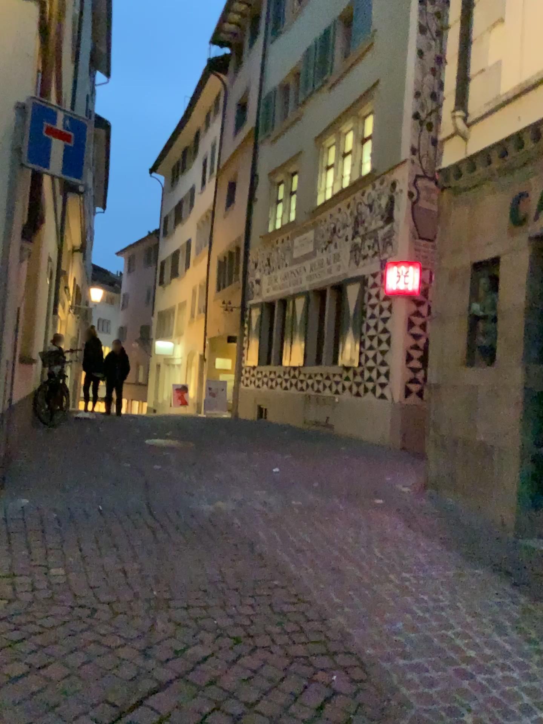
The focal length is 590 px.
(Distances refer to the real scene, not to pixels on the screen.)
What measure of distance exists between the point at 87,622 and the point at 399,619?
1.64 meters

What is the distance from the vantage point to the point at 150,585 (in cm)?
328

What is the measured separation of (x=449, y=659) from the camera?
2.89m

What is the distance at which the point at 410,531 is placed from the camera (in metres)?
4.77

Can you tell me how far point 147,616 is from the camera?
2910 mm

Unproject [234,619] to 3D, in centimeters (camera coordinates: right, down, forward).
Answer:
(-18, 134, 301)

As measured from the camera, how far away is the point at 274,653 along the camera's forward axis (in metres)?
2.73

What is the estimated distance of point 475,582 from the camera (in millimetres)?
3848

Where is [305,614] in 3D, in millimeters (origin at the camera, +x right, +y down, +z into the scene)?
(188, 1391, 3184)

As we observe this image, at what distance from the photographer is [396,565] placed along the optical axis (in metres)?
4.03

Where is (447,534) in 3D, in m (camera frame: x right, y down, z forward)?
(1.41, 1.44, 4.73)

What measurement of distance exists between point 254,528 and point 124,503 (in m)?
1.07

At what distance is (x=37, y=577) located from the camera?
3.20m

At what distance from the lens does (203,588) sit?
3.34m
